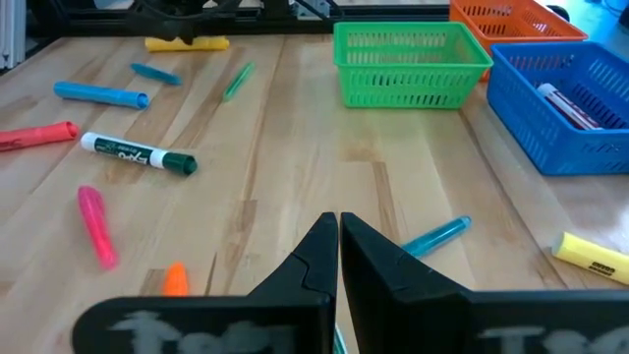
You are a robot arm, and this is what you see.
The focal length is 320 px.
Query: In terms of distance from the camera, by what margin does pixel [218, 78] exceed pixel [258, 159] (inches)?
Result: 4.5 inches
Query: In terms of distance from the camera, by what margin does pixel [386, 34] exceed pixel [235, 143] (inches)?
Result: 2.9 inches
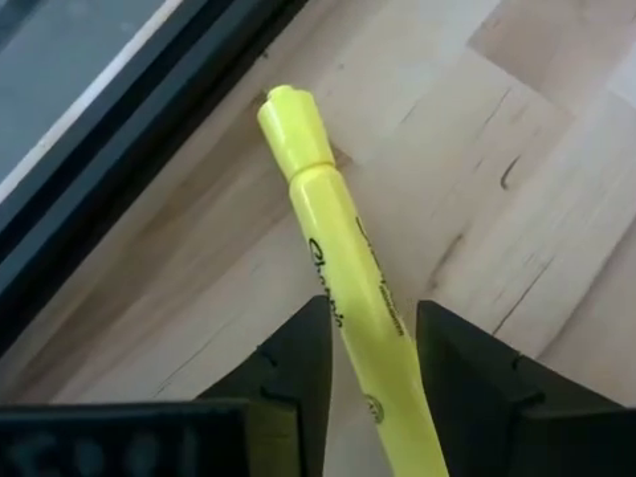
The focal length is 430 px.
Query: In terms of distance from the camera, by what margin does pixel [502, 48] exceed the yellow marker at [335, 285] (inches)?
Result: 1.0 inches
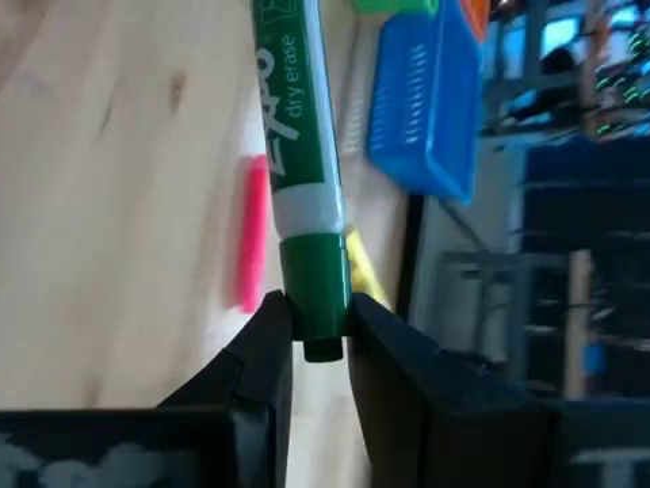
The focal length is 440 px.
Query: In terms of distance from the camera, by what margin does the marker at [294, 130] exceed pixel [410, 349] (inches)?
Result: 0.9 inches
